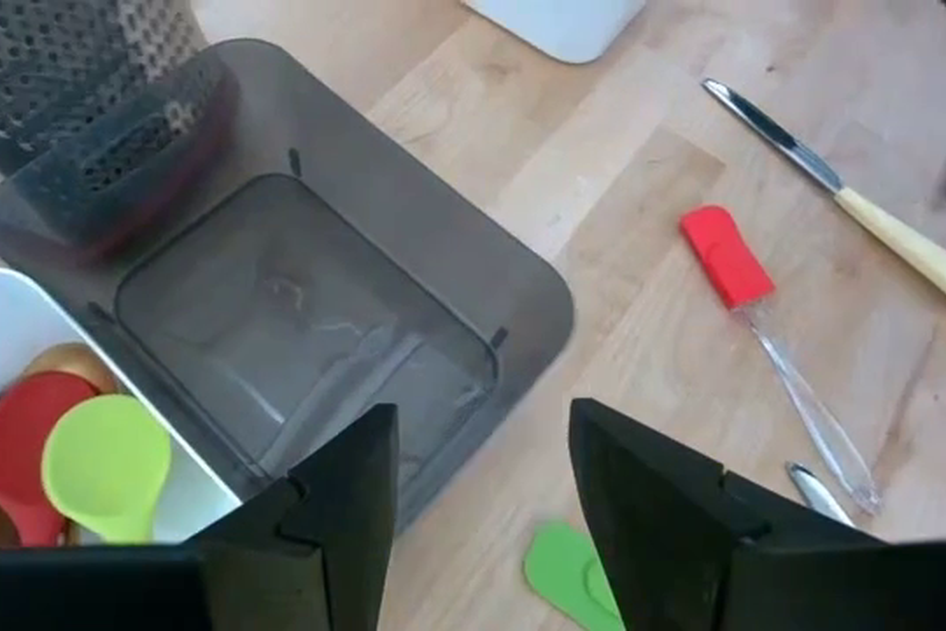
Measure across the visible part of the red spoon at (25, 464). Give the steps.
Actual size ~ 5.9 cm
Edges: (11, 521), (49, 370)
Apparent size = sqrt((49 - 11)**2 + (521 - 370)**2) = 156 px
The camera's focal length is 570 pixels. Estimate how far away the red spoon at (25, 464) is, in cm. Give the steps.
Distance = focal length * actual size / apparent size = 570 * 5.9 / 156 = 21.6 cm
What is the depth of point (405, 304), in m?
0.287
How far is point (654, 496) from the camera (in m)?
0.073
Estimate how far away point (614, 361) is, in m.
0.284
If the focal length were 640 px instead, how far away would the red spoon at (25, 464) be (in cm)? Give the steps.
Distance = focal length * actual size / apparent size = 640 * 5.9 / 156 = 24.2 cm
